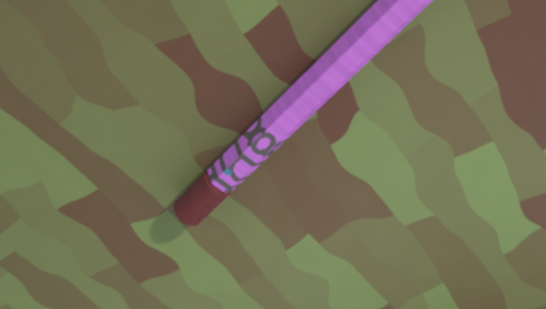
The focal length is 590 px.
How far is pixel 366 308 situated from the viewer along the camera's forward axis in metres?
0.150

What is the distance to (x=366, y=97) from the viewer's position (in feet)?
0.390

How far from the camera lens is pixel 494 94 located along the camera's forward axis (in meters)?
0.116

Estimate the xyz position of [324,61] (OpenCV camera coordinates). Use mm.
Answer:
(10, -18, 110)

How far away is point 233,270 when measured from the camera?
0.480 feet

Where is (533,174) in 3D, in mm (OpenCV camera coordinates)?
(57, 4, 125)

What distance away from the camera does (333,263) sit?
0.469 feet

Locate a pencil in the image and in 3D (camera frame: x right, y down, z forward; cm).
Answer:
(353, 51), at (1.5, -1.9, 10.7)

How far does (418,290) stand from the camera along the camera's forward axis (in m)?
0.146

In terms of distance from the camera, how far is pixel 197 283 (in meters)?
0.150

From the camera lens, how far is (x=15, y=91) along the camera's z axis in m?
0.125
